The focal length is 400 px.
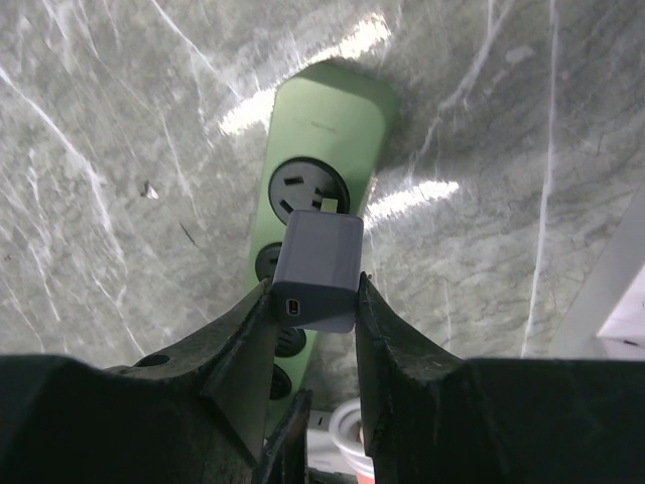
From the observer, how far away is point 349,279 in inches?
5.07

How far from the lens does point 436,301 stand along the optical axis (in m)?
0.216

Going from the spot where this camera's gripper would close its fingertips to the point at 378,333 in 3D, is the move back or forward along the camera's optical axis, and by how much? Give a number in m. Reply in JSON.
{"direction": "back", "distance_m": 0.058}

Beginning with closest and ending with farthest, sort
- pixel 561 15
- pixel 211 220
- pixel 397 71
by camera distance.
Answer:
pixel 561 15 < pixel 397 71 < pixel 211 220

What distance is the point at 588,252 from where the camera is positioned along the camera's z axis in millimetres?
178

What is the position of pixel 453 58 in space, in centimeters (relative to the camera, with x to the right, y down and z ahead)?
(4.8, -7.1, 15.4)

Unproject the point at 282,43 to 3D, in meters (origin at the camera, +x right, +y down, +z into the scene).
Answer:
(-0.020, -0.084, 0.170)

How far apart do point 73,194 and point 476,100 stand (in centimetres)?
24.8

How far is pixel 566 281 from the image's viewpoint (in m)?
0.187

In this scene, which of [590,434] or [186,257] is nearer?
[590,434]

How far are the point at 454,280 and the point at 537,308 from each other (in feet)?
0.142

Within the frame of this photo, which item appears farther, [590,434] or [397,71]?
[397,71]

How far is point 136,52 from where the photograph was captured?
0.192 meters

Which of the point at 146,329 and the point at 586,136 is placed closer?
the point at 586,136

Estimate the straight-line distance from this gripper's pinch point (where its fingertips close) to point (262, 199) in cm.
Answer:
5.4

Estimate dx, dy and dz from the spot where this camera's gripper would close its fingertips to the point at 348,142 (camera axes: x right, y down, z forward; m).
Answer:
(0.012, -0.056, 0.006)

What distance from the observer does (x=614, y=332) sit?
0.160 metres

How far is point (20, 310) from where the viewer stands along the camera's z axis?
35.4 centimetres

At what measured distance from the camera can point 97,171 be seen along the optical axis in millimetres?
240

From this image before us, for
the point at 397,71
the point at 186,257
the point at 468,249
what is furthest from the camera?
the point at 186,257

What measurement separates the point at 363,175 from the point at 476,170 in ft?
0.173

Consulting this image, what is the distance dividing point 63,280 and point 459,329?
297 millimetres

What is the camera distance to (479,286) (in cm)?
20.3

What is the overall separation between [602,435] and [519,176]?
0.157m

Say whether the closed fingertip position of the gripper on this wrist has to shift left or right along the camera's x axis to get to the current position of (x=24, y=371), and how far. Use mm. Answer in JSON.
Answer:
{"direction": "left", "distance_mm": 21}

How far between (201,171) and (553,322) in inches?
7.96

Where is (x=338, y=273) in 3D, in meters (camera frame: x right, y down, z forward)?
(0.003, 0.011, 0.130)
